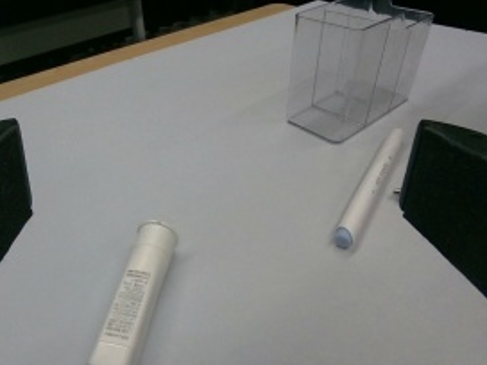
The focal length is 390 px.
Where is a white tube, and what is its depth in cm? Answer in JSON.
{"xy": [129, 315], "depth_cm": 19.7}
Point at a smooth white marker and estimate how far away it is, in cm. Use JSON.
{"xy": [355, 217], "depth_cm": 25.3}
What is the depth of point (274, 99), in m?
0.42
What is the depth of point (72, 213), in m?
0.29
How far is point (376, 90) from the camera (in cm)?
33.9
